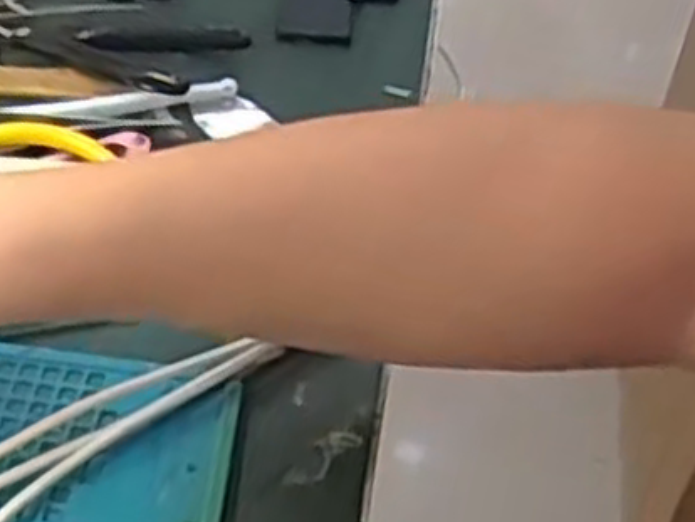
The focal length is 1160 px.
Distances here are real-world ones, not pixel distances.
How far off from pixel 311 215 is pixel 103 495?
0.12 meters

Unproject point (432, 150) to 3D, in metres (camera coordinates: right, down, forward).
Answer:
(0.023, -0.031, 0.332)

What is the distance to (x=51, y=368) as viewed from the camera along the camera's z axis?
0.40 metres

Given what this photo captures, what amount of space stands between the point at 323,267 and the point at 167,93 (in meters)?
0.21

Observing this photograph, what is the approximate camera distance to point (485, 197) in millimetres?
322

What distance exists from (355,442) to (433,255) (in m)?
0.09

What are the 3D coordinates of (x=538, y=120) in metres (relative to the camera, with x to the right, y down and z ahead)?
(0.053, -0.040, 0.336)

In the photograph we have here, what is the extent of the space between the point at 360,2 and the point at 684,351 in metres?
0.30

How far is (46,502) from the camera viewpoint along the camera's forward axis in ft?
1.17

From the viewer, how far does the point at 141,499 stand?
364mm

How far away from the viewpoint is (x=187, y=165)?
31.4 cm

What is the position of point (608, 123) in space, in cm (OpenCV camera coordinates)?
(7.1, -3.8, 32.9)

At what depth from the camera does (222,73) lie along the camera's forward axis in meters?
0.54

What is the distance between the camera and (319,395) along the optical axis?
40.4cm

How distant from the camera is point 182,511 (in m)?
0.36

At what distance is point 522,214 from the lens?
0.32m
